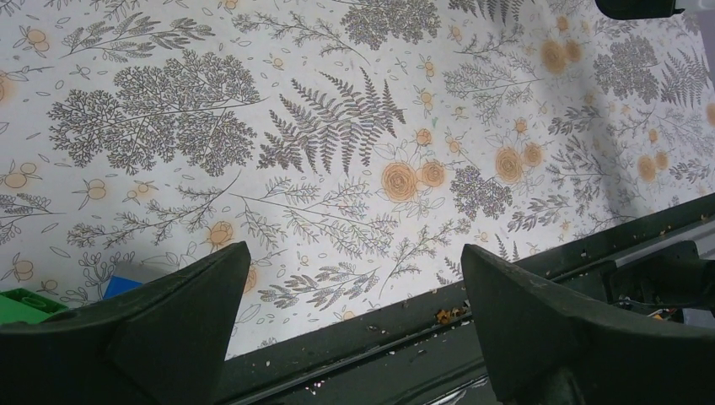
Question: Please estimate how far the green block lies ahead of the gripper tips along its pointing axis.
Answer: 13 mm

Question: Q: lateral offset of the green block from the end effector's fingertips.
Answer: 203 mm left

